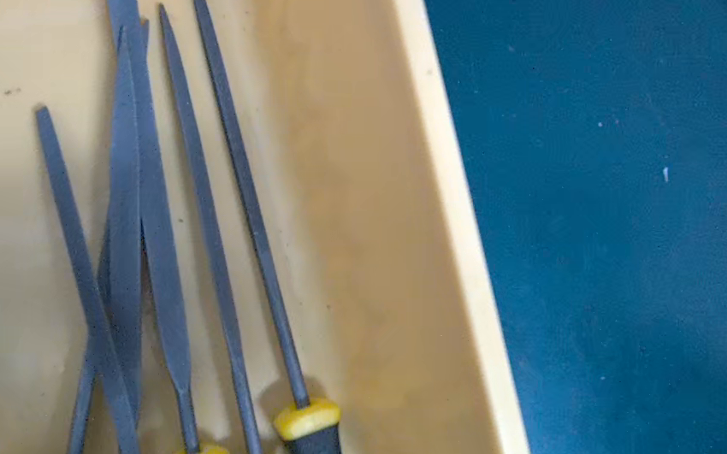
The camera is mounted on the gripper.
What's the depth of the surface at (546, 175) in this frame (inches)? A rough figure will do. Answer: 8 inches
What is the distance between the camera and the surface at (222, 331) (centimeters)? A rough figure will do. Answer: 15 centimeters
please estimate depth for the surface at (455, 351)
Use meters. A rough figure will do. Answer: 0.11 meters
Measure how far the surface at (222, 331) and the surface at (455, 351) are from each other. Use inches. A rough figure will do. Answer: 3 inches
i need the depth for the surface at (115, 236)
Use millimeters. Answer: 135 millimeters
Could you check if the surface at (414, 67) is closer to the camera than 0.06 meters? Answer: no
